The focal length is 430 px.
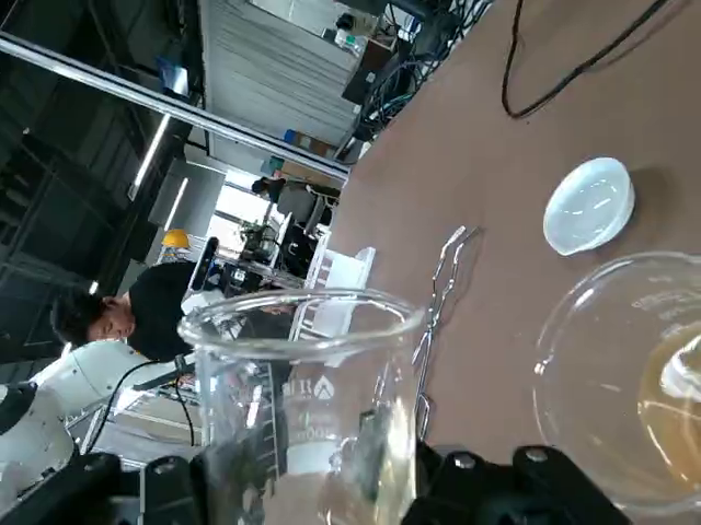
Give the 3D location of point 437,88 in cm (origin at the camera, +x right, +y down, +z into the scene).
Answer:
(15.5, -32.0, 76.5)

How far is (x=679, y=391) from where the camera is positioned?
199 millimetres

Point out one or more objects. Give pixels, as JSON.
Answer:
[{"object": "small beaker", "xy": [306, 366]}]

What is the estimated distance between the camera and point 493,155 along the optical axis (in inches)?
18.65

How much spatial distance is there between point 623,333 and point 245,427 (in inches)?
8.85

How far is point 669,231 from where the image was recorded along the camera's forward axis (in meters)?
0.240

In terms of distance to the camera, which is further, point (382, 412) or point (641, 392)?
point (641, 392)

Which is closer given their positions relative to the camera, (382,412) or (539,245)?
(382,412)

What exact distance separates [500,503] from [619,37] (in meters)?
0.380

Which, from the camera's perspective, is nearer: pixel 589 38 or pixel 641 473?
pixel 641 473

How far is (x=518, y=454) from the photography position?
0.326 feet

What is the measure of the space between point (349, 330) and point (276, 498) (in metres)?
0.058

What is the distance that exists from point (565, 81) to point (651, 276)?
234 mm

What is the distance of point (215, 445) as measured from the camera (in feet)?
0.316

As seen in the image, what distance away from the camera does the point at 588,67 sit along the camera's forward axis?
364 mm

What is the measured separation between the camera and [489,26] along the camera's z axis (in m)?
0.620

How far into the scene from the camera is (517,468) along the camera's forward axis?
0.097 m

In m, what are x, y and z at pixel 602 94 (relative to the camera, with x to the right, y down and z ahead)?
(0.199, -0.135, 0.334)
